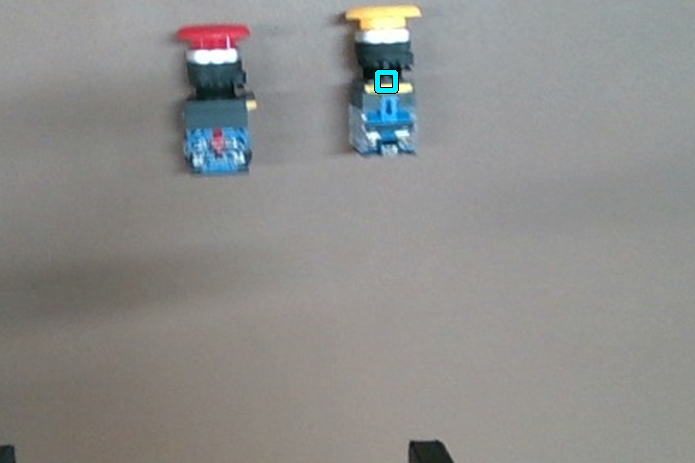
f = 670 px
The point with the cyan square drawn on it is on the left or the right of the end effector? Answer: Right.
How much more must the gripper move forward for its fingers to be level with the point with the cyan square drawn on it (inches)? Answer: Approx. 7.7 inches.
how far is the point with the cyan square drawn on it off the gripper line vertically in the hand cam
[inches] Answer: Around 4.2 inches up, I think.
